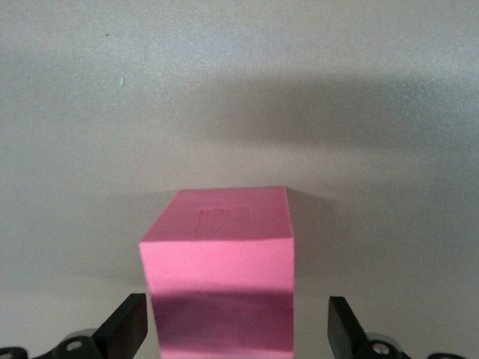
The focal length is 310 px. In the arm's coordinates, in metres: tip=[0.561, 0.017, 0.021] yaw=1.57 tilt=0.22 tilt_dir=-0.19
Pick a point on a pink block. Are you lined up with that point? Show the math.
Pink block: at (217, 251)
Spot straight below the gripper: (238, 311)
Gap right in the picture ≈ -0.003 m
Gap up in the picture ≈ 0.052 m
Picture right, in the arm's axes = (cos(yaw), sin(yaw)) = (cos(1.57), sin(1.57)) = (0.001, 1.000)
Picture up, in the arm's axes = (-sin(yaw), cos(yaw)) = (-1.000, 0.001)
Move = gap right × picture right + gap up × picture up = -0.003 × (0.001, 1.000) + 0.052 × (-1.000, 0.001) = (-0.052, -0.003) m
New position = tip + move = (0.561, 0.017) + (-0.052, -0.003) = (0.509, 0.014) m
Distance to move = √((-0.052)² + (-0.003)²) = 0.052 m
Lined up (within 0.02 m)? 0.052 ≥ 0.02, so no
